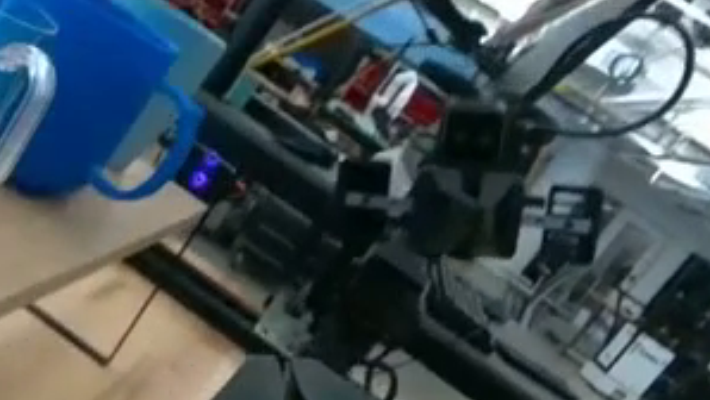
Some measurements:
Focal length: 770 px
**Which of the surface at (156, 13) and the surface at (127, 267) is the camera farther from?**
the surface at (127, 267)

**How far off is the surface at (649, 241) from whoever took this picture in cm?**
401.7 cm

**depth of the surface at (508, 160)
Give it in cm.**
56.7 cm

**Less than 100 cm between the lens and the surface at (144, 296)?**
yes

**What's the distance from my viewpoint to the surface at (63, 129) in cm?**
32.2 cm

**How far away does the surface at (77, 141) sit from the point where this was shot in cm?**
32.9 cm

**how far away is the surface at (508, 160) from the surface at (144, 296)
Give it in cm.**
34.4 cm

